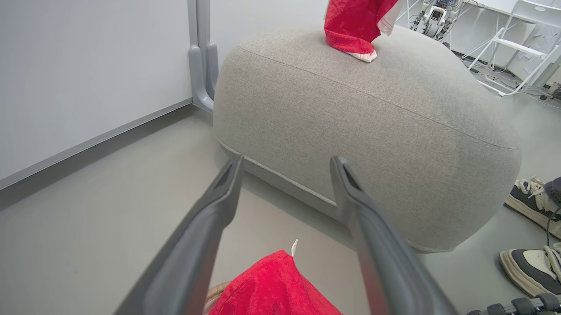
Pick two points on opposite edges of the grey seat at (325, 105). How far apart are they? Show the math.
Actual size: about 51.0 cm
Opposite edges: (223, 65), (515, 179)
Apparent size = sqrt((515 - 223)^2 + (179 - 65)^2) = 313 px
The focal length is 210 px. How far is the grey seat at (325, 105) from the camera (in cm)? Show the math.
Depth = focal length * actual size / apparent size = 210 * 51.0 / 313 = 34.2 cm
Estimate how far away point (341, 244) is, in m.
0.48
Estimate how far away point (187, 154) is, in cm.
60.1
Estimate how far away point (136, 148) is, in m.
0.58
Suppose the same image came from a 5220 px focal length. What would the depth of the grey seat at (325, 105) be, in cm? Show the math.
Depth = focal length * actual size / apparent size = 5220 * 51.0 / 313 = 850.5 cm
